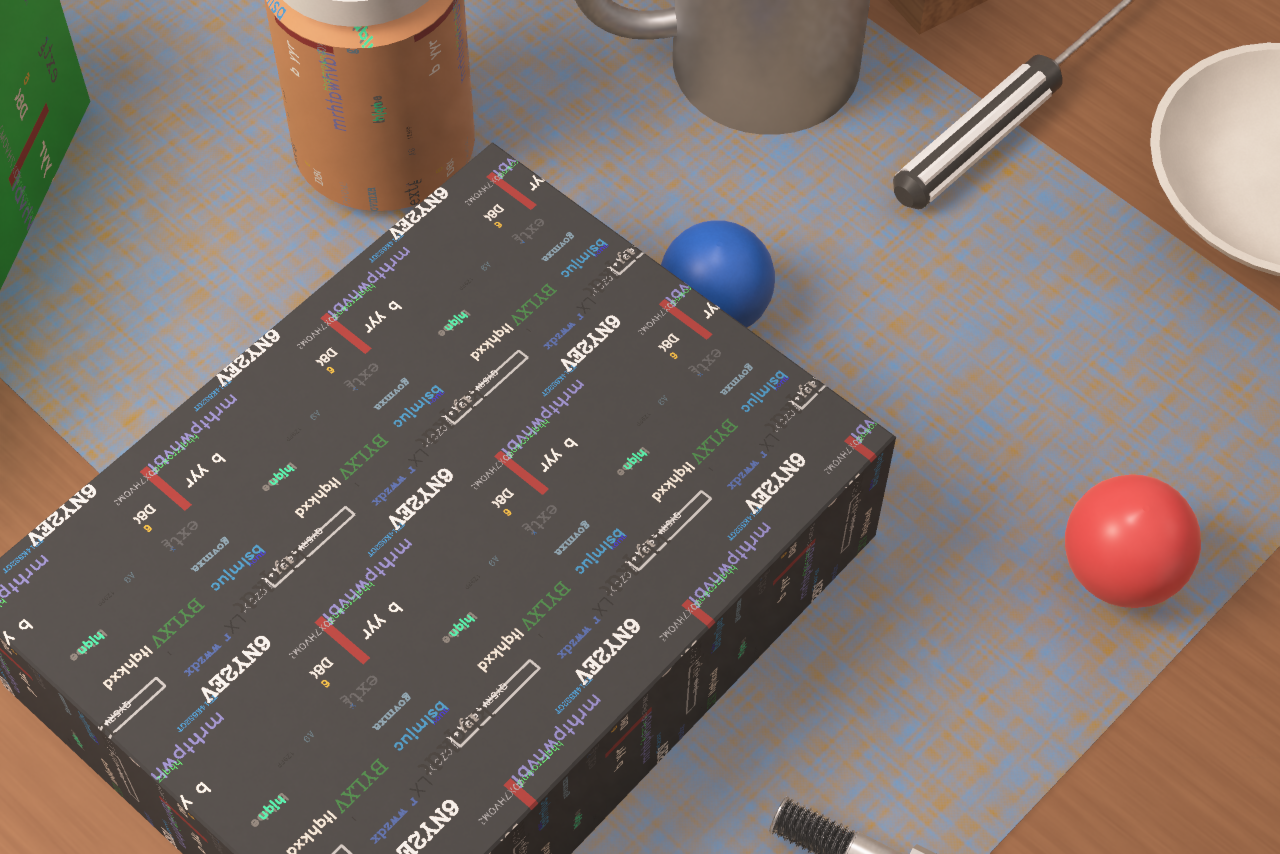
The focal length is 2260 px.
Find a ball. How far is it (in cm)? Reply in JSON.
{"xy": [724, 267], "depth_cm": 70.6}
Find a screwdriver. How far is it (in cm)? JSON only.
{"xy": [987, 123], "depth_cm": 76.4}
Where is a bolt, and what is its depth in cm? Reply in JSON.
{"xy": [825, 833], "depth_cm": 63.2}
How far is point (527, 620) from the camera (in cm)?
61.4
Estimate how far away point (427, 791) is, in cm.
58.7
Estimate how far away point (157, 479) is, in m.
0.635
